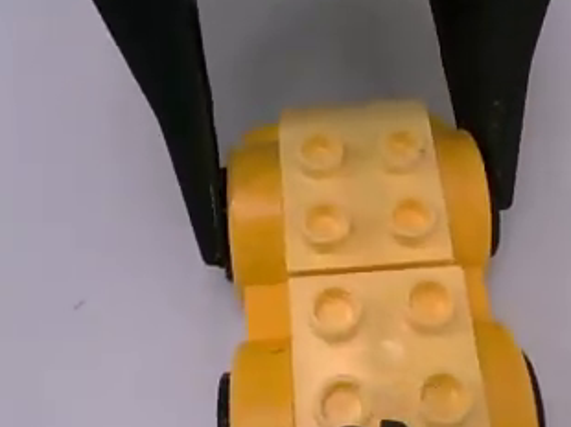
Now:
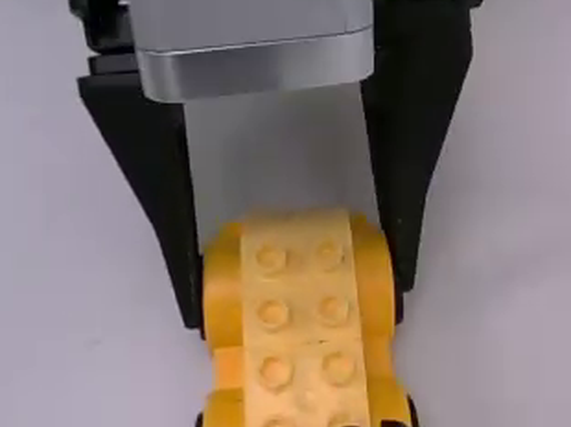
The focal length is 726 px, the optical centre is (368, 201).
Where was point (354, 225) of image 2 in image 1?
[432, 119]
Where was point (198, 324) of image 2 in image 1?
[222, 259]
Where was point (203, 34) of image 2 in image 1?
out of view
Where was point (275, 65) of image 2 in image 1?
moved
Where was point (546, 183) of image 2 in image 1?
out of view
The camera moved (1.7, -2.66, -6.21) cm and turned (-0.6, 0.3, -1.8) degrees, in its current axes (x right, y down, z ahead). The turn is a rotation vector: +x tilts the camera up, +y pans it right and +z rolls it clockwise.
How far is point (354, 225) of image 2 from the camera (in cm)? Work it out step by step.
In image 1: (432, 119)
Lens distortion: small
Without the rotation = (432, 119) rotated by (0.6, -0.3, 1.8) degrees = (431, 113)
Parallax in y = 113 - 225 = -112 px
Pixels from centre = 113 - 201 = -88 px
Depth = (focal length · move down - pixels from centre · move ahead) / parallax = (726 · (-2.66) - (-88) · (-6.21)) / (-112) = (-1931.16 - 546.48) / (-112) = -2477.64 / (-112) = 22.1 cm
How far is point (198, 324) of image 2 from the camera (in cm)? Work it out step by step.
In image 1: (222, 259)
Lens distortion: small
Without the rotation = (222, 259) rotated by (0.6, -0.3, 1.8) degrees = (217, 247)
Parallax in y = 247 - 324 = -77 px
Pixels from centre = 247 - 201 = 46 px
Depth = (focal length · move down - pixels from centre · move ahead) / parallax = (726 · (-2.66) - 46 · (-6.21)) / (-77) = (-1931.16 - (-285.66)) / (-77) = -1645.5 / (-77) = 21.4 cm
